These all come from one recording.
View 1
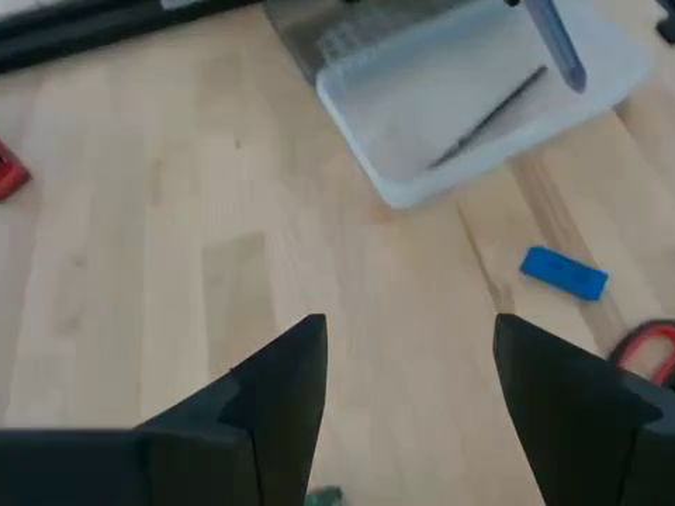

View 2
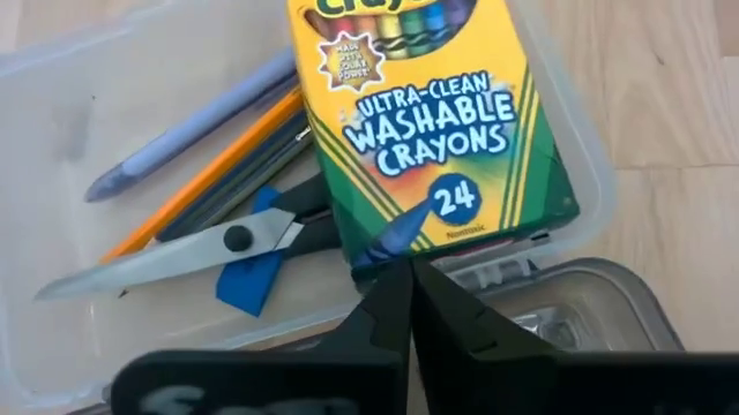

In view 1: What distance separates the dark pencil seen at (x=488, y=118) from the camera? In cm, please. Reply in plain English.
Roughly 34.2 centimeters.

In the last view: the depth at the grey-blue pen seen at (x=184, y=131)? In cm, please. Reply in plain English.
It's roughly 15.0 centimeters from the lens.

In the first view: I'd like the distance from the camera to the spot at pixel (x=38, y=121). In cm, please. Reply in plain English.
That's 45.6 centimeters.

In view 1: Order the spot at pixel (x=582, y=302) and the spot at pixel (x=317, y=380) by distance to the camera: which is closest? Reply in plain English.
Looks like the spot at pixel (x=317, y=380).

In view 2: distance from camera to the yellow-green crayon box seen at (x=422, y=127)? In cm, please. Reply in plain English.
Roughly 11.2 centimeters from the viewpoint.

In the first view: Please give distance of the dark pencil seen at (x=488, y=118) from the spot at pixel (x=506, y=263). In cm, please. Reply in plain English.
12.1 centimeters

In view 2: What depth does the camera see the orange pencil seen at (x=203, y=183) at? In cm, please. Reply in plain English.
It's about 14.7 centimeters away.

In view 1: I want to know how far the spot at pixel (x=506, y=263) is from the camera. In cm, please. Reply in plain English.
Depth: 29.0 centimeters.

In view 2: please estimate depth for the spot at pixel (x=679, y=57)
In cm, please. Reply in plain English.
The spot at pixel (x=679, y=57) sits about 15.3 centimeters away.

